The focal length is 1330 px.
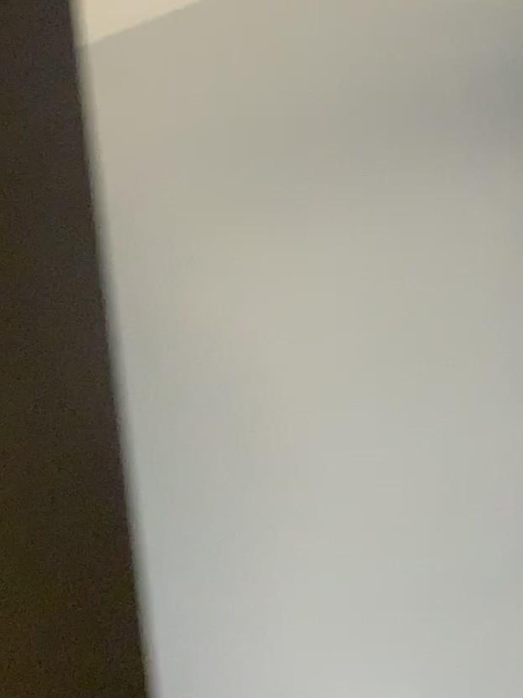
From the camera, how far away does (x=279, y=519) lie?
2.03 m

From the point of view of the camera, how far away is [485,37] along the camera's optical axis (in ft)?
7.93

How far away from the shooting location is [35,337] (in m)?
1.07

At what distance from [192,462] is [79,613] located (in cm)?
84

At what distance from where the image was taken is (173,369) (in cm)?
190

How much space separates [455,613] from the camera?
229 centimetres

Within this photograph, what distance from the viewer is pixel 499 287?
2.43 metres

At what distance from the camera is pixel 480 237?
240 cm

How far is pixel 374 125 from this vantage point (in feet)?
7.27

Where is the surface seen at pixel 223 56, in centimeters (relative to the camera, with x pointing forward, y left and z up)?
(201, 6, 44)

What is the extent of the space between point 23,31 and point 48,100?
0.06 metres

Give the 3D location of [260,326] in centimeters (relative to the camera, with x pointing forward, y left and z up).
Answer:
(203, 0, 4)

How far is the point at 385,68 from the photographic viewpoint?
2.24 m

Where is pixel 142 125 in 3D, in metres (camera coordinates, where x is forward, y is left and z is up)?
(1.89, 0.17, 0.32)
